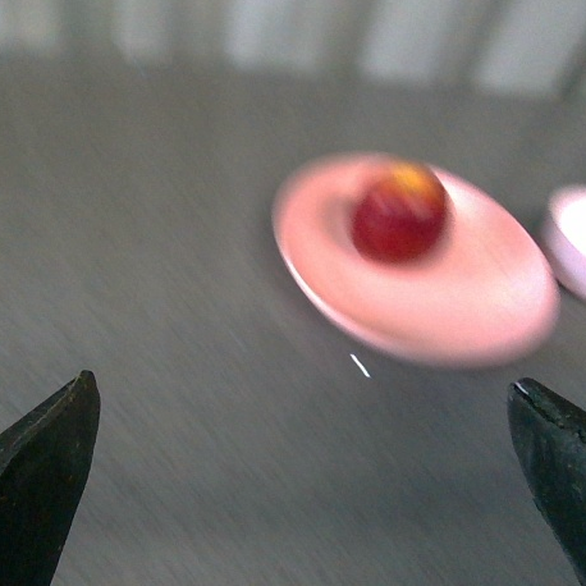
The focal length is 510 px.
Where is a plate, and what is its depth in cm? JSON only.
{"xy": [475, 303], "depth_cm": 40.0}
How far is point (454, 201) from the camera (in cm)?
47.7
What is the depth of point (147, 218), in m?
0.422
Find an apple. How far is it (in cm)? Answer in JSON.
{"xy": [401, 214], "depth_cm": 37.4}
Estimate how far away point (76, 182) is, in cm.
44.2
